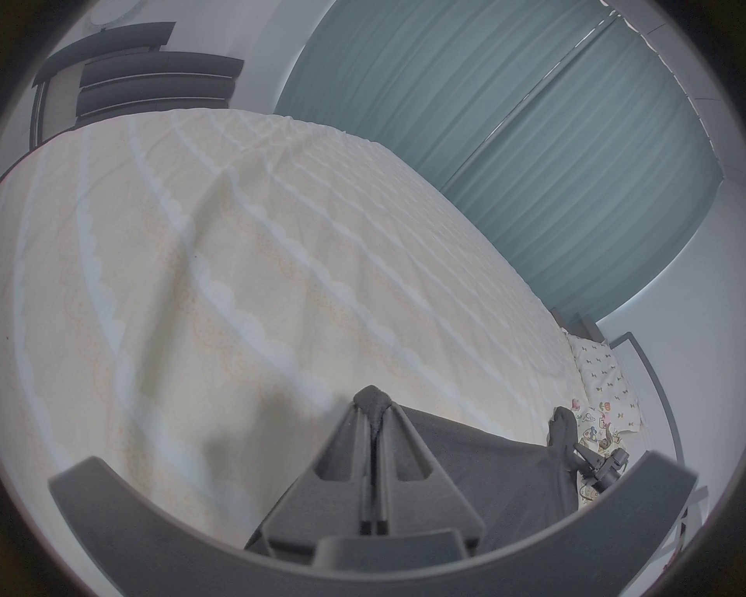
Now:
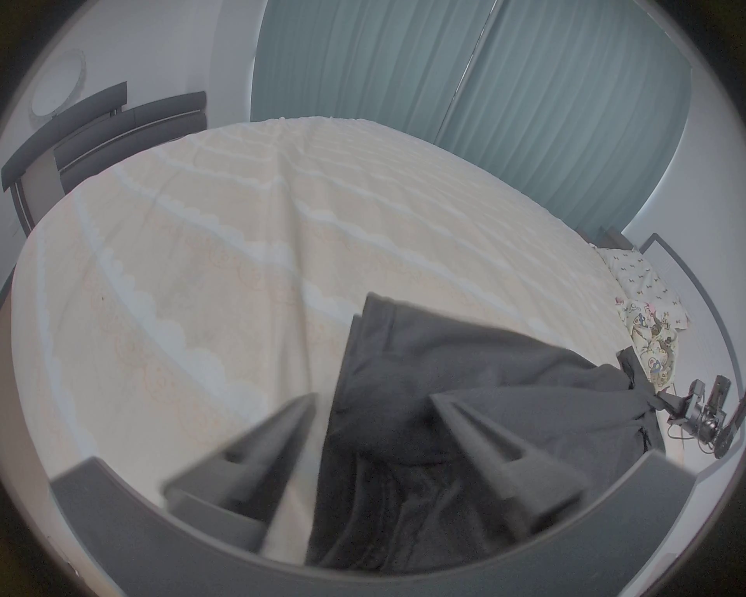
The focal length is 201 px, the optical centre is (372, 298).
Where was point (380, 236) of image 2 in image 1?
[284, 344]
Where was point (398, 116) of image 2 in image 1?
[416, 150]
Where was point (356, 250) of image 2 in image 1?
[235, 369]
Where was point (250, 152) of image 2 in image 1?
[214, 153]
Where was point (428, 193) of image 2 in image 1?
[399, 263]
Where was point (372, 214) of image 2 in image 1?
[294, 299]
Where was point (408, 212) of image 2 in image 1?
[352, 298]
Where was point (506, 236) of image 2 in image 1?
[475, 333]
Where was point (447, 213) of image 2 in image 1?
[409, 299]
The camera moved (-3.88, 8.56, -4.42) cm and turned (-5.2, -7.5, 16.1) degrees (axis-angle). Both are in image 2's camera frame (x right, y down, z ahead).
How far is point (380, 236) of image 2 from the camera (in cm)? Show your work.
Same point in image 1: (284, 344)
Lens distortion: small
Without the rotation = (284, 344) rotated by (5.2, 7.5, -16.1) degrees = (327, 341)
Shift in y = 341 - 236 = 105 px
Pixels from centre = 341 - 298 = 43 px
Depth = (focal length * move down - pixels from centre * move ahead) / shift = (201 * 8.56 - 43 * (-4.42)) / 105 = (1720.56 - (-190.06)) / 105 = 1910.62 / 105 = 18.2 cm
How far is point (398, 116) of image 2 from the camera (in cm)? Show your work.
Same point in image 1: (416, 150)
Lens distortion: too large to triangulate
Depth by eye: about 110.2 cm
